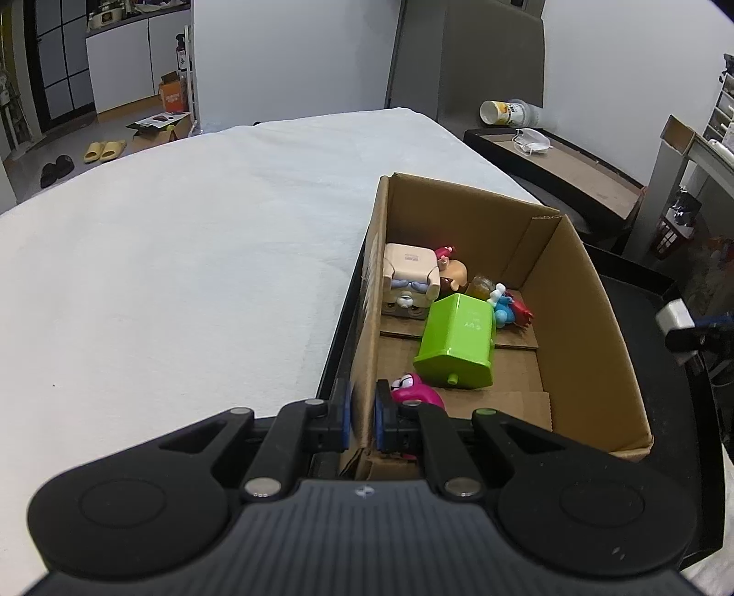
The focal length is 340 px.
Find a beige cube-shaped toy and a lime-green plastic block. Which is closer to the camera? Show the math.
Beige cube-shaped toy: at (411, 278), depth ≈ 24.0 cm
Lime-green plastic block: at (459, 339), depth ≈ 20.8 cm
Comparison: 20.8 < 24.0
Closer: lime-green plastic block
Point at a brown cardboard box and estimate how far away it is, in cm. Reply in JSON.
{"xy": [590, 322], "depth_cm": 19.3}
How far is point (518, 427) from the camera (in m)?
0.083
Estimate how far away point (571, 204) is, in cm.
49.6
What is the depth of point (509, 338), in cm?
26.8
